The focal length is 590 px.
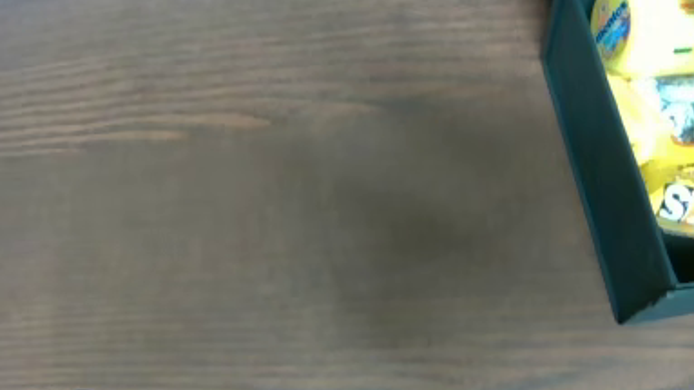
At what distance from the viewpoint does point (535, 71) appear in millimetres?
388

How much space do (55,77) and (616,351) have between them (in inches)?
16.95

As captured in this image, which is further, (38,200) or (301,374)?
(38,200)

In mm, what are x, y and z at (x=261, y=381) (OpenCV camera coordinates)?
(-49, 109, 342)

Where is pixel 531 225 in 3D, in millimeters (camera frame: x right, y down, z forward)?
(111, 19, 349)

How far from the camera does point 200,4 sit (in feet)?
1.499

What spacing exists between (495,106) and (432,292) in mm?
131

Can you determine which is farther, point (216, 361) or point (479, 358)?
point (216, 361)

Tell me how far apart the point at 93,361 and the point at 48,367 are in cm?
3.0

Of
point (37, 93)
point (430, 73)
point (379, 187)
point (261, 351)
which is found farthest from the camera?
point (37, 93)

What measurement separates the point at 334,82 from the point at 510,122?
4.82 inches

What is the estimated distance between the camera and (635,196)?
0.881 feet

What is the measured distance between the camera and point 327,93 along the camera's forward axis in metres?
0.408

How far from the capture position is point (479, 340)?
0.329 metres

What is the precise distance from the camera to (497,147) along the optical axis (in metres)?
0.372

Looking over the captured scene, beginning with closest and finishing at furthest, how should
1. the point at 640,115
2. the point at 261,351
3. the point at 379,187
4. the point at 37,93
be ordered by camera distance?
the point at 640,115, the point at 261,351, the point at 379,187, the point at 37,93

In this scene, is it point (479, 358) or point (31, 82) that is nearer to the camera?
point (479, 358)

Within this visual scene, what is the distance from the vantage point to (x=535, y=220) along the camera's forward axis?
1.147 feet

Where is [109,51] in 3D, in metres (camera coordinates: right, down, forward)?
(-0.178, -0.107, 0.455)

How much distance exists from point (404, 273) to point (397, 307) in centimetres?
2.1

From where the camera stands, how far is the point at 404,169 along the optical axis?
0.377 m

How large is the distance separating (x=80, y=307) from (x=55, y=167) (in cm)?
10.7

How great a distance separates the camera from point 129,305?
374mm
